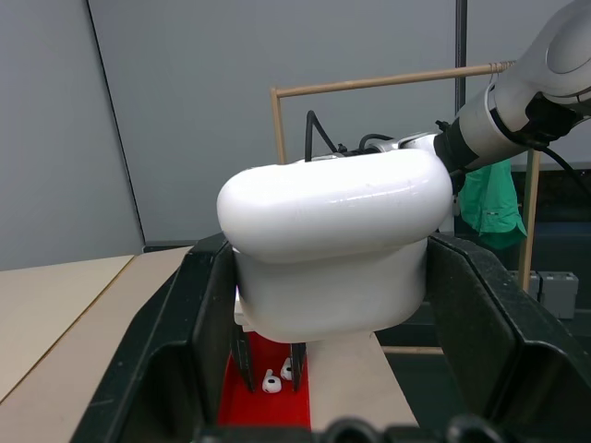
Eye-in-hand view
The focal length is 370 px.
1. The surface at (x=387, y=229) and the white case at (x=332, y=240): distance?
1.2 cm
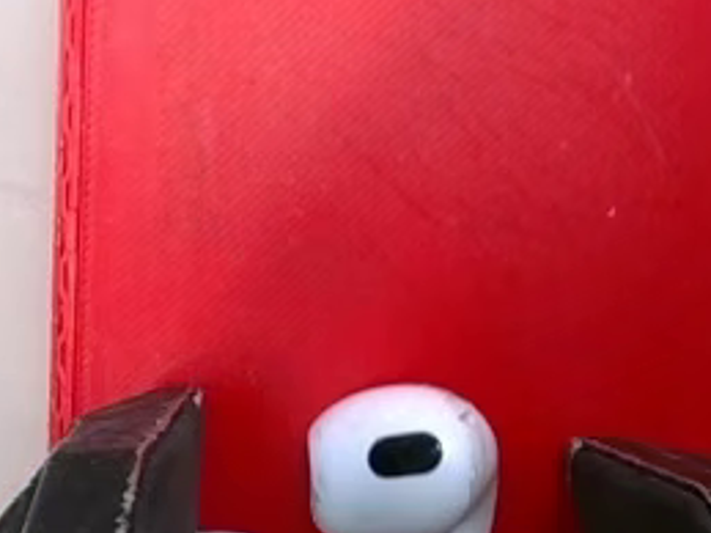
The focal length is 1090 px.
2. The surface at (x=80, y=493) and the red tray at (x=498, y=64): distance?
6.1 cm
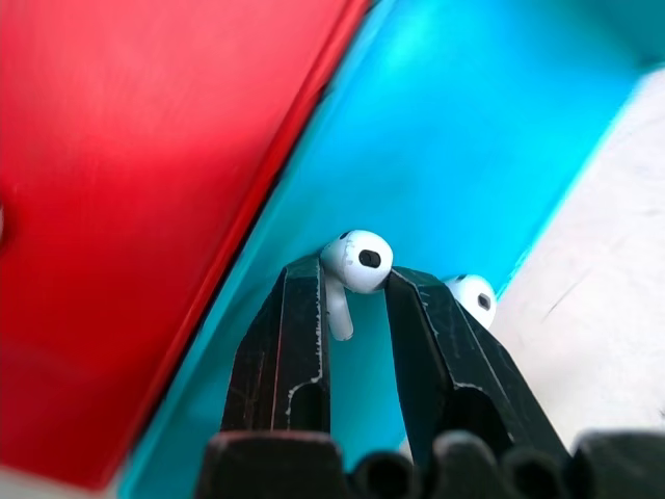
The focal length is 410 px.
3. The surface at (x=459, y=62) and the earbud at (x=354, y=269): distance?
6.2 cm
